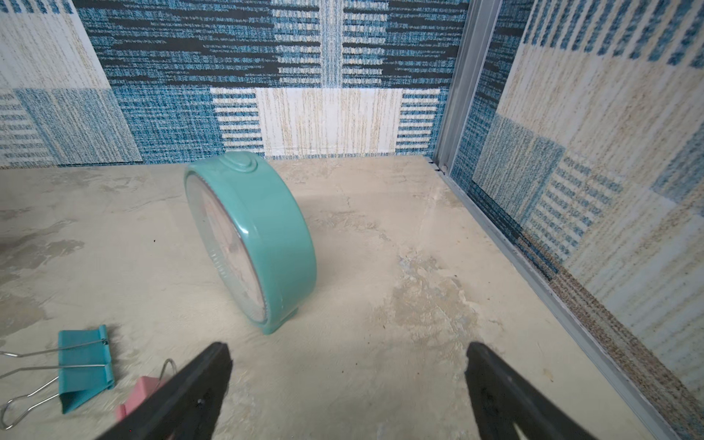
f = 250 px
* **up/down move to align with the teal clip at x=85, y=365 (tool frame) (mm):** down 78
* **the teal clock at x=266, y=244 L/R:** left
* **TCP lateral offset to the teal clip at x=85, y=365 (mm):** left 188
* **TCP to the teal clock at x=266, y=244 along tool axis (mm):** 59
